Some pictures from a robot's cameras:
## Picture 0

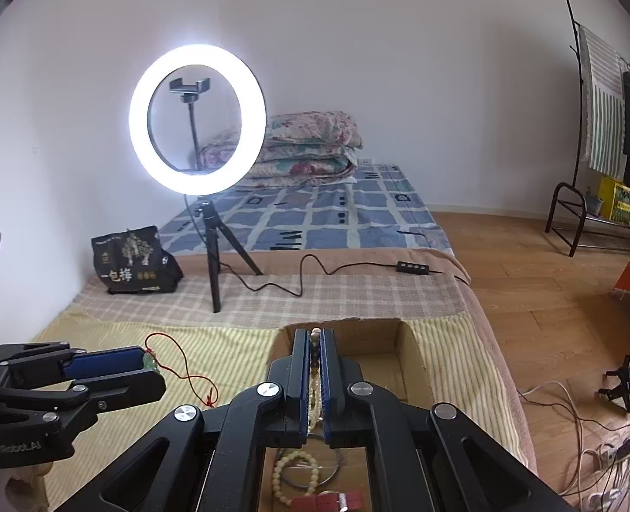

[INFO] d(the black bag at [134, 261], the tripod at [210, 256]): 21.7 centimeters
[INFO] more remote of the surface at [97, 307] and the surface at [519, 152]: The surface at [519, 152]
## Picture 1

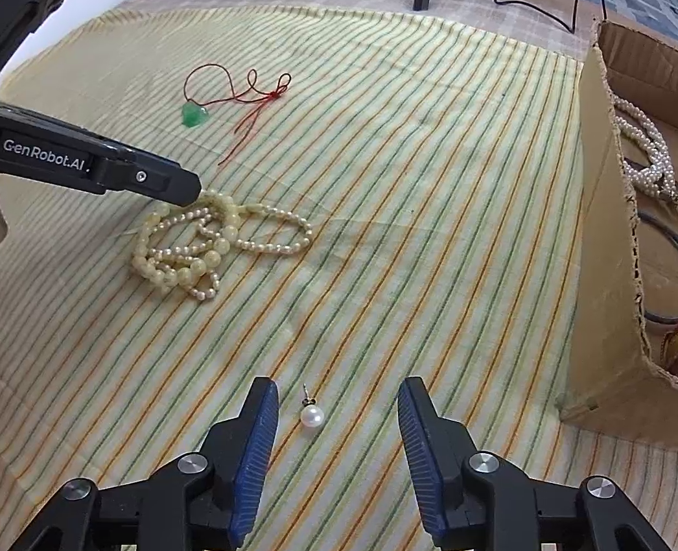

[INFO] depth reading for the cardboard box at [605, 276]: 11.7 centimeters
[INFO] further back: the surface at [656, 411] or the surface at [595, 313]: The surface at [595, 313]
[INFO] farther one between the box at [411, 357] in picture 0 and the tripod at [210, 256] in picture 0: The tripod
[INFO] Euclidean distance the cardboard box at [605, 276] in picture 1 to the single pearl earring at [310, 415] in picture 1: 11.7 centimeters
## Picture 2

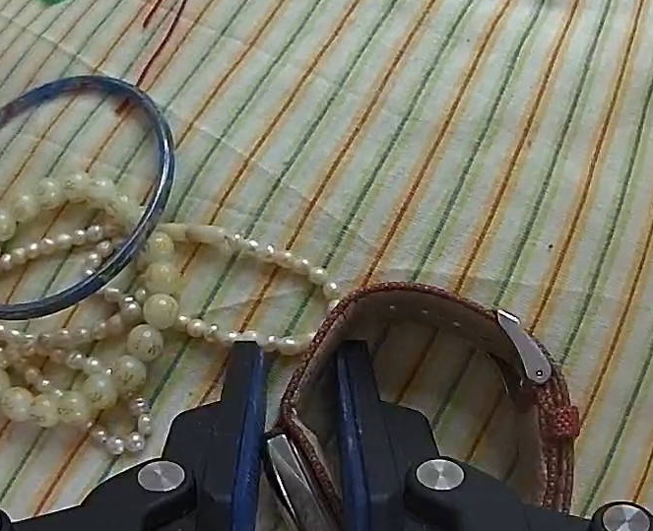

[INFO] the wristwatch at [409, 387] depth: 12.3 centimeters
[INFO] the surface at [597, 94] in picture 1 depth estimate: 15.7 centimeters
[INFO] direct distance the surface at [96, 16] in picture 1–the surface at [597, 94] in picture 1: 67.2 centimeters
